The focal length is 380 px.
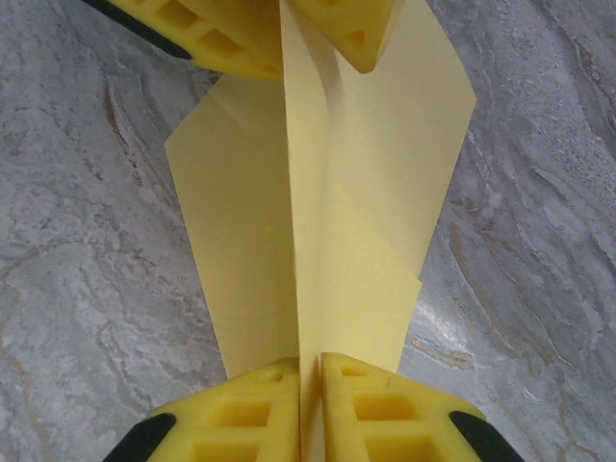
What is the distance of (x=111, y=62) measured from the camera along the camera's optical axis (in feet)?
0.427

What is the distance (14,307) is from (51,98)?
67mm

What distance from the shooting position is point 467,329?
0.133 metres

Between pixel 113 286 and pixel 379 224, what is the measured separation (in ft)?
0.288

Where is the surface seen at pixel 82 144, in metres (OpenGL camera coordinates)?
(-0.071, 0.027, -0.117)

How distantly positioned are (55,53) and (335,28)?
10.2 cm

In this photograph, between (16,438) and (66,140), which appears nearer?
(16,438)

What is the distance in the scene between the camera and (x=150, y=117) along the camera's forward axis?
127mm

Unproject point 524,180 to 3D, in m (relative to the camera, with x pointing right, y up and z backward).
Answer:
(0.097, 0.023, -0.169)

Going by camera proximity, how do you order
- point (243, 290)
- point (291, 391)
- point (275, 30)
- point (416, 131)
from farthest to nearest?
point (416, 131)
point (243, 290)
point (275, 30)
point (291, 391)

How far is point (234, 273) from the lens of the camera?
0.378ft

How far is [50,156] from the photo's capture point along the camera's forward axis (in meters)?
0.113

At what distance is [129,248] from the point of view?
0.110m

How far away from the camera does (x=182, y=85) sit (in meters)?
0.135

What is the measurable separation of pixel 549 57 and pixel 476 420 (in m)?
0.225

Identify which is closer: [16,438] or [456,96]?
[16,438]

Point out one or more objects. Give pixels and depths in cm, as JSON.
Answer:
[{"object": "paper", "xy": [346, 192], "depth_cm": 13.5}]

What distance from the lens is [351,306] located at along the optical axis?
121 millimetres
